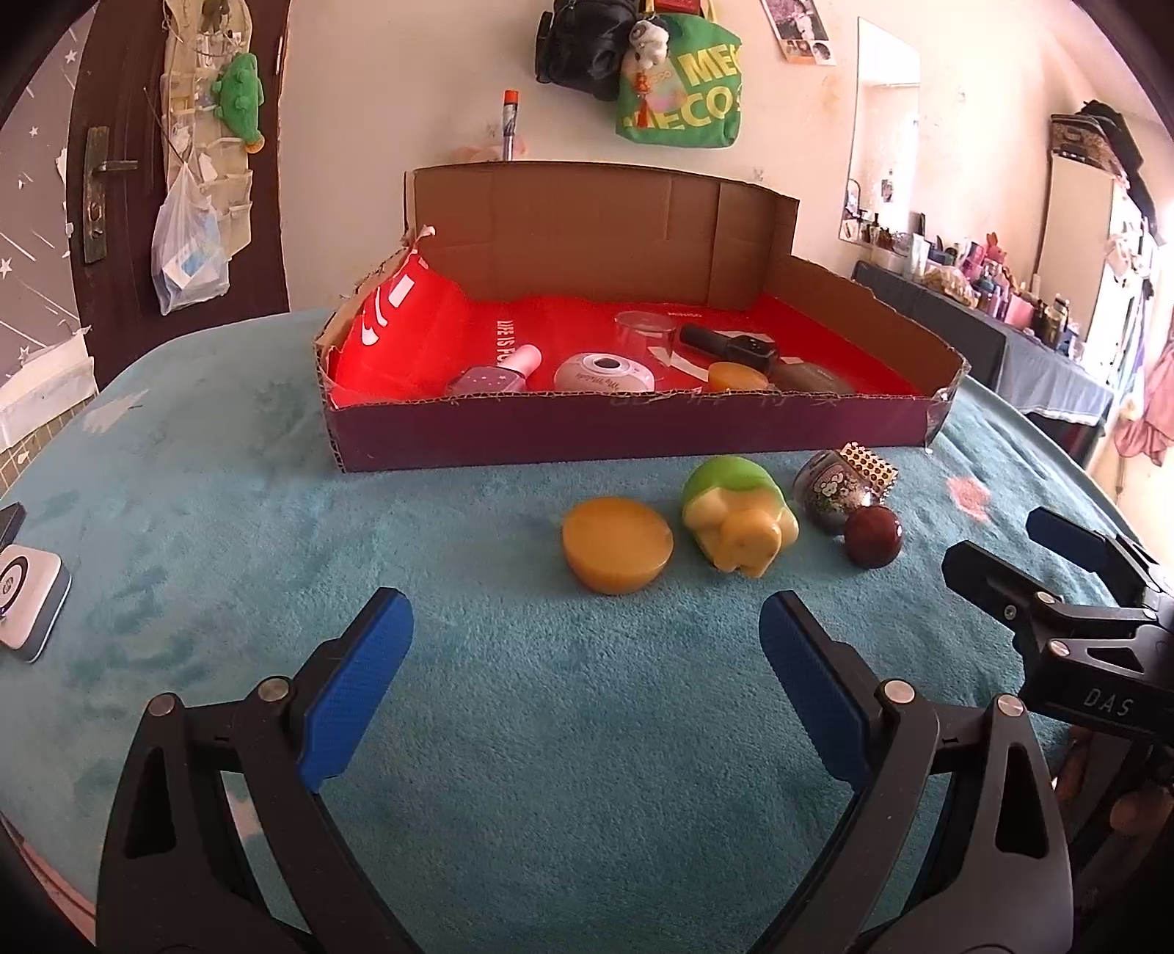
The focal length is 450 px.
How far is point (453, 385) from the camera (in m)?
0.21
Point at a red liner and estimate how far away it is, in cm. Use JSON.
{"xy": [550, 326], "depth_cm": 34.0}
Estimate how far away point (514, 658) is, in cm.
12.5
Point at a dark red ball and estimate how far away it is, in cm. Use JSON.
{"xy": [872, 536], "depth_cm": 15.2}
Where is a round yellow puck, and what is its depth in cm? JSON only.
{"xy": [618, 544], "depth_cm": 14.6}
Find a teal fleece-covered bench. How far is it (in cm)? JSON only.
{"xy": [514, 734], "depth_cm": 10.5}
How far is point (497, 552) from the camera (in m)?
0.16
